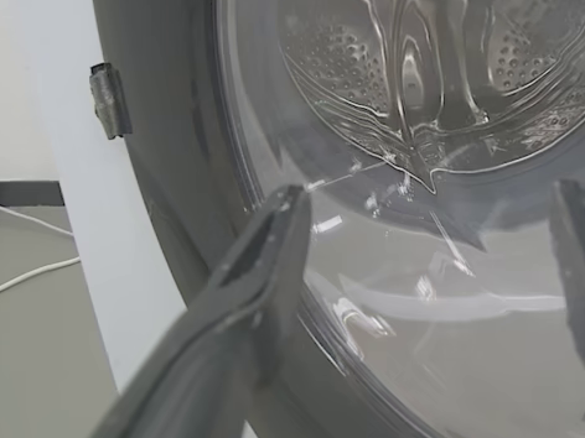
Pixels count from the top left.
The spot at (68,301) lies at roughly 101.2 cm from the camera.
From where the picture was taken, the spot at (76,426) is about 80.0 cm away.
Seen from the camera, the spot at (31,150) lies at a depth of 118.9 cm.
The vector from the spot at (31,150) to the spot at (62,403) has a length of 52.5 cm.
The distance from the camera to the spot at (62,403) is 83.7 cm.
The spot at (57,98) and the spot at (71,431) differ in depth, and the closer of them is the spot at (57,98).
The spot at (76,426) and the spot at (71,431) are 0.7 cm apart.
